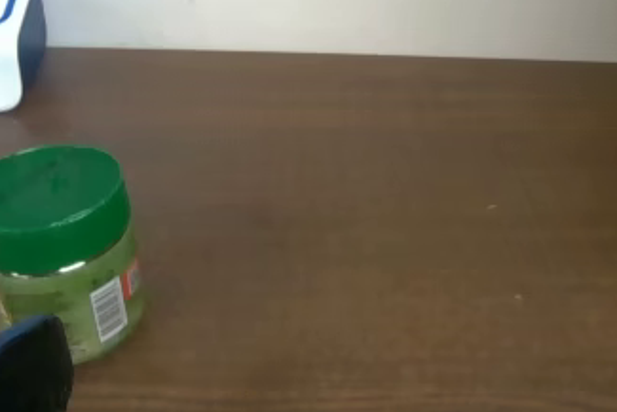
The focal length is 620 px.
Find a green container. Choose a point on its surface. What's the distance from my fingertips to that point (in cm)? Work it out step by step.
Where the fingertips would meet: at (371, 349), depth: about 9.5 cm
Green container: at (46, 226), depth: about 24.5 cm
Ahead = object depth - fingertip depth = 24.5 - 9.5 = 15.0 cm
Right of the fingertips: about -13.0 cm
Down from the fingertips: about 0.7 cm
Distance = sqrt(ahead^2 + right^2 + down^2) = sqrt(15.0^2 + (-13.0)^2 + 0.7^2) = 19.9 cm
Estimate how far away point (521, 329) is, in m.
0.33
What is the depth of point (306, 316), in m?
0.32
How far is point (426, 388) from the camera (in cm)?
28.9
